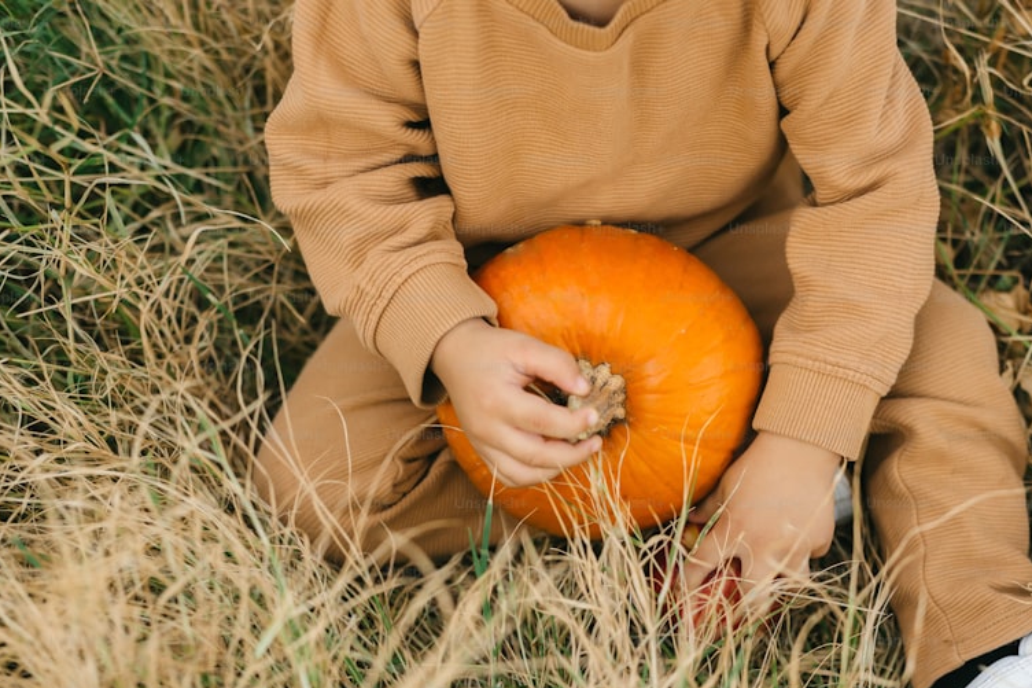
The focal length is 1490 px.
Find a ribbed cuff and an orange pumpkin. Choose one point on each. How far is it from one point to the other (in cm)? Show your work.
Ribbed cuff: at (427, 323), depth ≈ 78.4 cm
Orange pumpkin: at (633, 370), depth ≈ 80.0 cm
Difference in the image plane ≈ 11.1 cm
Depth difference = 80.0 − 78.4 = 1.6 cm
Distance = √(difference in the image plane² + depth difference²) = √(11.1² + 1.6²) = 11.2 cm
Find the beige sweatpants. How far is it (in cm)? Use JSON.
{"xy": [909, 464], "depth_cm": 84.3}
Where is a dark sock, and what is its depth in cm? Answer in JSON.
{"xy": [969, 672], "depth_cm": 79.8}
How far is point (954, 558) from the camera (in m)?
0.82
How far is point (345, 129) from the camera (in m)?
0.80
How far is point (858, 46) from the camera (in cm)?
78.1
